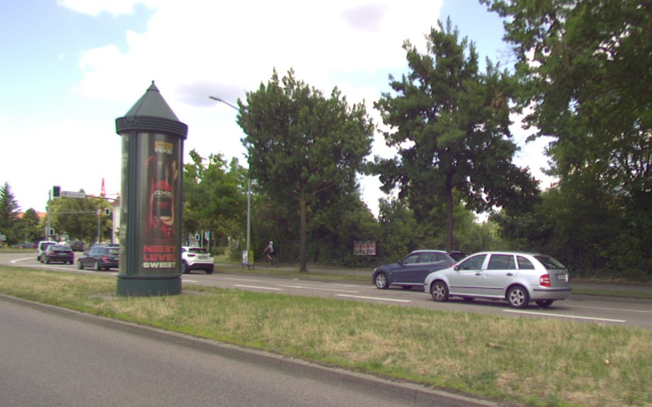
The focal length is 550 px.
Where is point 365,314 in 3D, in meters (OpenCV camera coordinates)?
(0.68, 1.84, 9.23)

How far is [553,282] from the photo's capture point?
1243 cm

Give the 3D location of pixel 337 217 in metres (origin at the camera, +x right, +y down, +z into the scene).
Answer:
(0.69, 0.76, 31.70)

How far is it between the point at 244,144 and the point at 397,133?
29.7ft

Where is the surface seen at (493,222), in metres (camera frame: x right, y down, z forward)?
(9.22, 1.00, 29.18)

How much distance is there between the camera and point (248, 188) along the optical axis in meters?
35.1

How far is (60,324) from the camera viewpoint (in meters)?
10.8

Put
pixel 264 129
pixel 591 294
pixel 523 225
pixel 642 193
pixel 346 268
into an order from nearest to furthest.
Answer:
pixel 591 294, pixel 642 193, pixel 523 225, pixel 264 129, pixel 346 268

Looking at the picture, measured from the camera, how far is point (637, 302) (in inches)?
621

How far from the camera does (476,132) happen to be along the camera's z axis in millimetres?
21573

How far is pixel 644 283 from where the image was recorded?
21.5 metres

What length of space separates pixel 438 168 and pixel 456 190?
4.50 metres

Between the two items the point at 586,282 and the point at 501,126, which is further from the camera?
the point at 501,126

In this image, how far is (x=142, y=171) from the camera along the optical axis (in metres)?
14.2

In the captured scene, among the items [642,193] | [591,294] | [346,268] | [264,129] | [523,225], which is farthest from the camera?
[346,268]

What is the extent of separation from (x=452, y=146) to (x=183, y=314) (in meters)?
12.9

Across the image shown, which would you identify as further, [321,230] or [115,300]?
[321,230]

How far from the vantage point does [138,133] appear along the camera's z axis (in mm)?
14243

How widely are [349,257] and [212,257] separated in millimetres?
8225

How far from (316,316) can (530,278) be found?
6.19 meters

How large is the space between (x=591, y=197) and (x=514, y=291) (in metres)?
13.1

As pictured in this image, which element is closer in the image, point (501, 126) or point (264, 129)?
point (501, 126)

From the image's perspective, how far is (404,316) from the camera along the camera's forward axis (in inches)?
363
